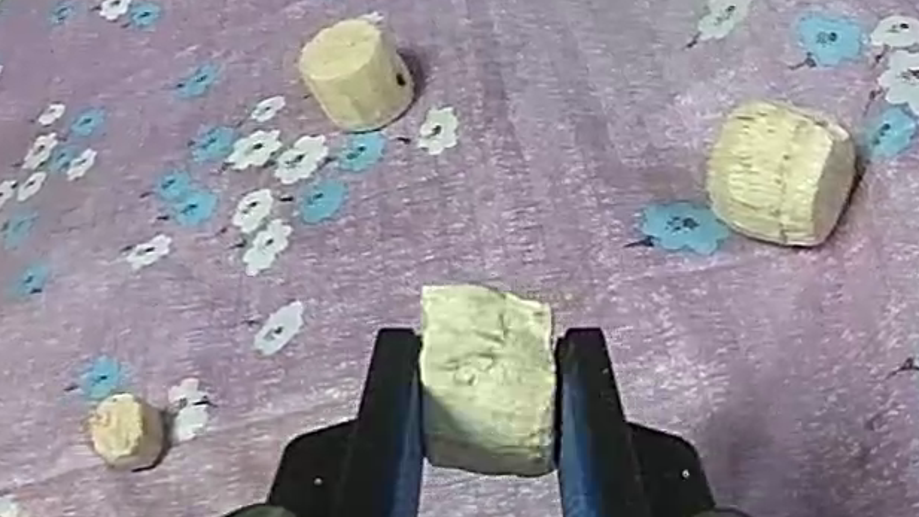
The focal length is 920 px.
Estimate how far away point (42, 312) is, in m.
0.32
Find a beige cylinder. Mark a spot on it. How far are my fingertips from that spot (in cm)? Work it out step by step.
Where the fingertips would meet: pixel (488, 381), depth ~ 12.9 cm
Beige cylinder: pixel (355, 70), depth ~ 31.1 cm
Ahead = object depth - fingertip depth = 31.1 - 12.9 = 18.2 cm
Right of the fingertips ~ -4.4 cm
Down from the fingertips ~ -5.6 cm
Distance = sqrt(ahead**2 + right**2 + down**2) = sqrt(18.2**2 + (-4.4)**2 + (-5.6)**2) = 19.5 cm
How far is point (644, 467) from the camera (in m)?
0.09
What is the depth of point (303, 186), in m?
0.31
